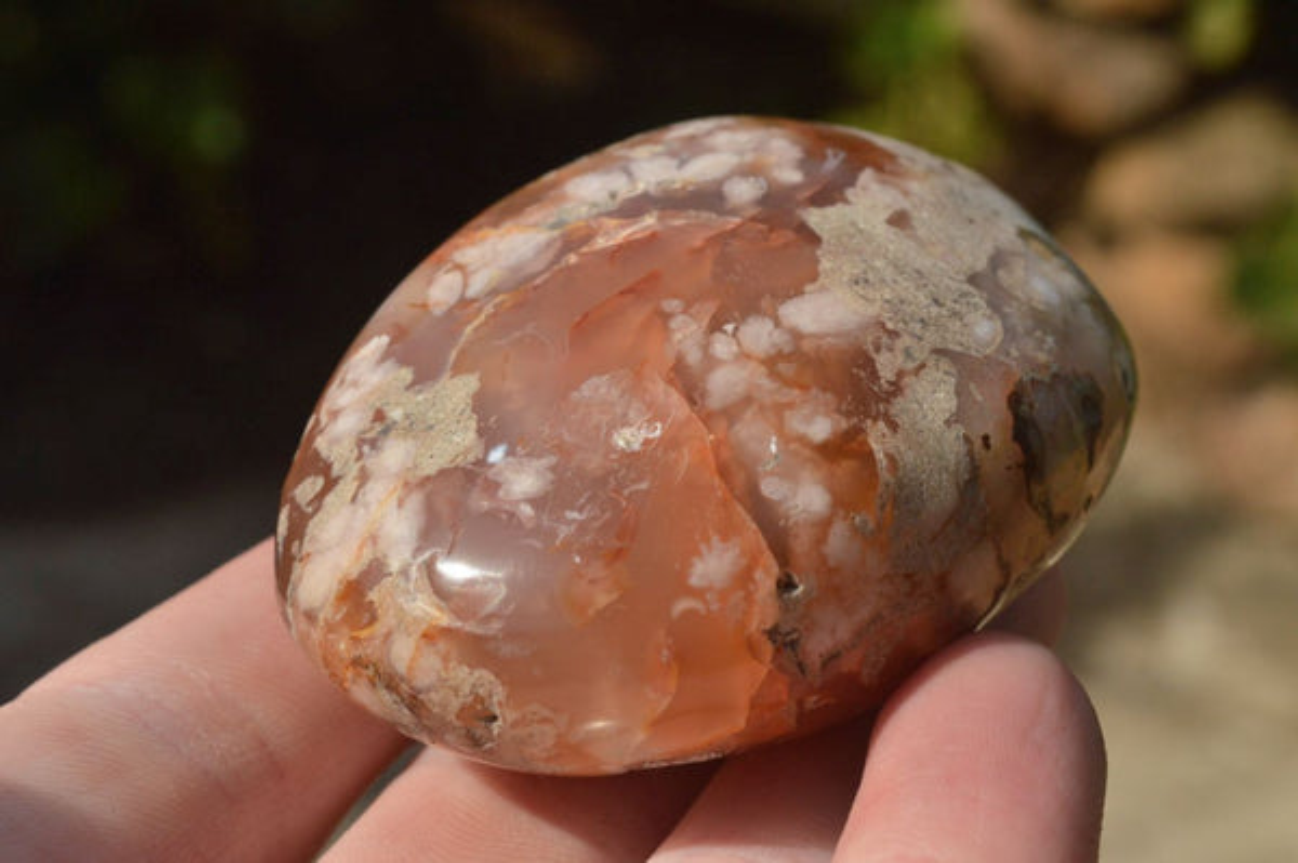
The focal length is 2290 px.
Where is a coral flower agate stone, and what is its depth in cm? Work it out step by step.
Position in the image: (699, 448)
Edge pixels: (284, 604), (1095, 299)
Apparent size = sqrt((1095 - 284)^2 + (604 - 299)^2) = 866 px
Actual size ≈ 6.0 cm
Depth = focal length * actual size / apparent size = 2290 * 6.0 / 866 = 15.9 cm
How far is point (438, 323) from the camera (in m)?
0.169
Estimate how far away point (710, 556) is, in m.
0.153
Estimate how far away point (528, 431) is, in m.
0.159
